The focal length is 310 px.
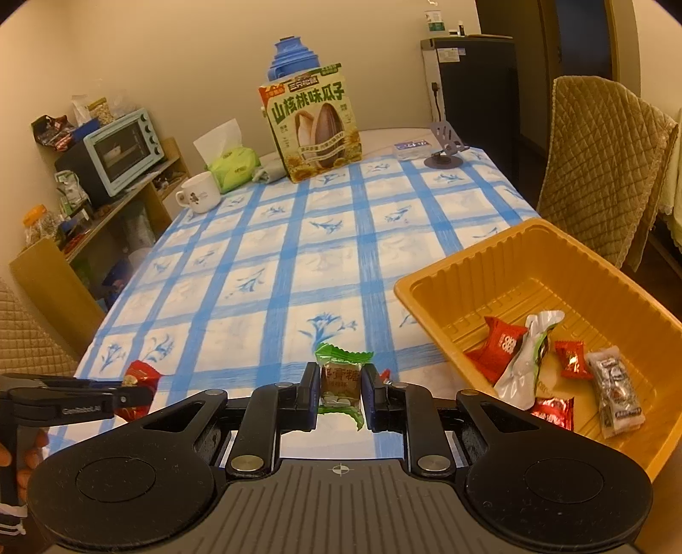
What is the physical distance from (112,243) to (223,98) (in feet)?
2.889

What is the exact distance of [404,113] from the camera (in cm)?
119.3

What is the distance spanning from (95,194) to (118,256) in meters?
0.407

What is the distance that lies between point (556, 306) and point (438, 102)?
3.143 ft

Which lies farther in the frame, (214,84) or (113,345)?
(214,84)

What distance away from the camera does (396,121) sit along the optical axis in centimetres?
121.9

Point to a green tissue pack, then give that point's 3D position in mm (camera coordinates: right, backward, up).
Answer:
[232,164], at (-283, -762, 346)

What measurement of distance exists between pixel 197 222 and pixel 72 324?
23.86 inches

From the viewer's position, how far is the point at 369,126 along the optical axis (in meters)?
1.241

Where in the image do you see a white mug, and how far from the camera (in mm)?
(198,195), 683 mm

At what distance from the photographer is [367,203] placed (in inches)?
21.49

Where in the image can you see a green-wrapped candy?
(341, 377)

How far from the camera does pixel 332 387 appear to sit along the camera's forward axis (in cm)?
12.7

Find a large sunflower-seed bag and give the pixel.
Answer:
(313, 128)

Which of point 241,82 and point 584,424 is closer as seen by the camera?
point 584,424

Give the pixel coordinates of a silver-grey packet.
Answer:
(616,394)

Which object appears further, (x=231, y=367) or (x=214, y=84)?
(x=214, y=84)

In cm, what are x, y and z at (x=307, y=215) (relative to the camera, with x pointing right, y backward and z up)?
(-5.8, -56.2, 14.2)

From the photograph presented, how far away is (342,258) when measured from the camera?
443 millimetres

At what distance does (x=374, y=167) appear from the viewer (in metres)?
0.672

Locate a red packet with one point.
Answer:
(497, 347)

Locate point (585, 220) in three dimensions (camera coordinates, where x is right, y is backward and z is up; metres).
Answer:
(0.691, -0.682, 0.209)

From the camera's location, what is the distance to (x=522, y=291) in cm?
32.4
